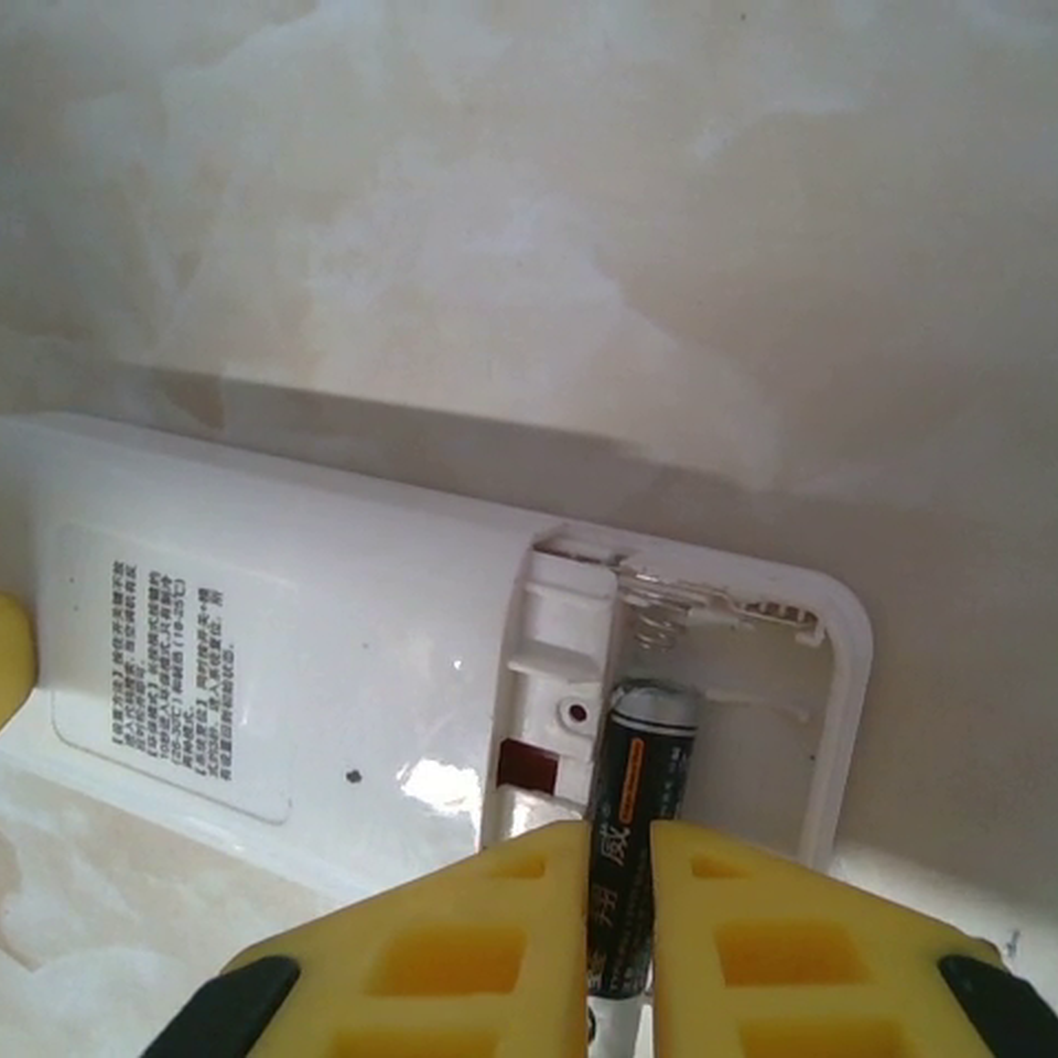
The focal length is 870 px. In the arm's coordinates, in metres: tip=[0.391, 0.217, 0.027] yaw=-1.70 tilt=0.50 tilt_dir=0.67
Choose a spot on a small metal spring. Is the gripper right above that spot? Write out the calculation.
Small metal spring: pixel (655, 607)
Where the gripper would land: (662, 813)
Offset right in the image ≈ 0.002 m
Offset up in the image ≈ 0.028 m
Image right, in the arm's axes = (cos(yaw), sin(yaw)) = (cos(-1.70), sin(-1.70)) = (-0.129, -0.992)
Image up, in the arm's axes = (-sin(yaw), cos(yaw)) = (0.992, -0.129)
Move = offset right * image right + offset up * image up = 0.002 * (-0.129, -0.992) + 0.028 * (0.992, -0.129) = (0.028, -0.006) m
Target = tip + move = (0.391, 0.217) + (0.028, -0.006) = (0.419, 0.211) m
Distance to move = sqrt(0.028^2 + (-0.006)^2) = 0.029 m
Lined up (within 0.02 m)? 0.029 >= 0.02, so no
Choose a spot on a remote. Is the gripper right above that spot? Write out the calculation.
Remote: pixel (307, 618)
Where the gripper would land: (662, 813)
Offset right in the image ≈ -0.037 m
Offset up in the image ≈ 0.024 m
Image right, in the arm's axes = (cos(yaw), sin(yaw)) = (cos(-1.70), sin(-1.70)) = (-0.129, -0.992)
Image up, in the arm's axes = (-sin(yaw), cos(yaw)) = (0.992, -0.129)
Move = offset right * image right + offset up * image up = -0.037 * (-0.129, -0.992) + 0.024 * (0.992, -0.129) = (0.029, 0.034) m
Target = tip + move = (0.391, 0.217) + (0.029, 0.034) = (0.420, 0.251) m
Distance to move = sqrt(0.029^2 + 0.034^2) = 0.045 m
Lined up (within 0.02 m)? 0.045 >= 0.02, so no
